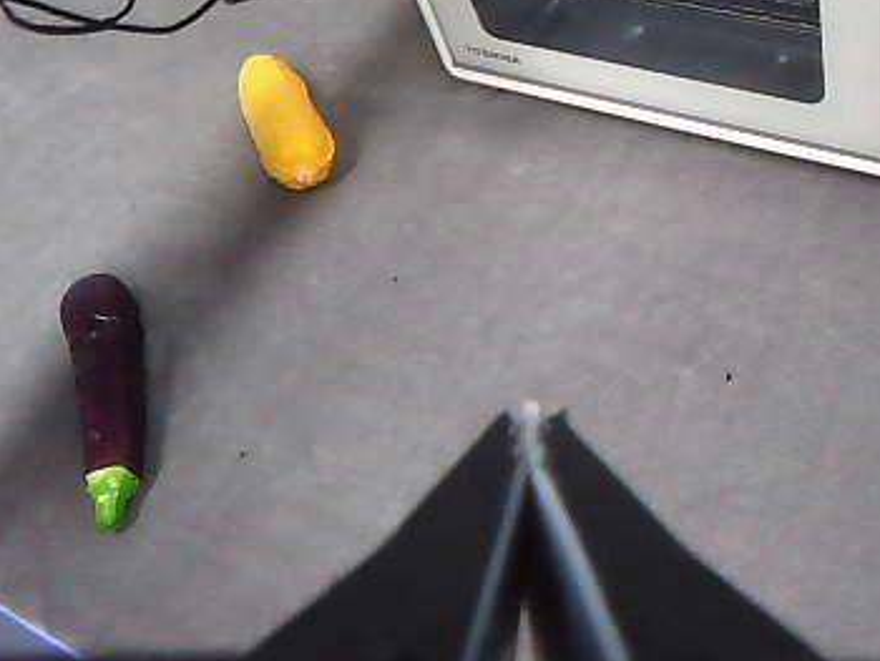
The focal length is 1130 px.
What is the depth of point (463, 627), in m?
0.08
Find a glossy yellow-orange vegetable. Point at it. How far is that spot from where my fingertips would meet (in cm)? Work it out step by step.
Where the fingertips would meet: at (537, 439), depth ≈ 13.4 cm
Glossy yellow-orange vegetable: at (285, 124), depth ≈ 74.5 cm
Forward = object depth - fingertip depth = 74.5 - 13.4 = 61.1 cm
Right of the fingertips ≈ -16.7 cm
Down from the fingertips ≈ -8.9 cm
Distance = sqrt(forward^2 + right^2 + down^2) = sqrt(61.1^2 + (-16.7)^2 + (-8.9)^2) = 64.0 cm
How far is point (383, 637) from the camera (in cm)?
8.1
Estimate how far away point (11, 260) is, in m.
0.78
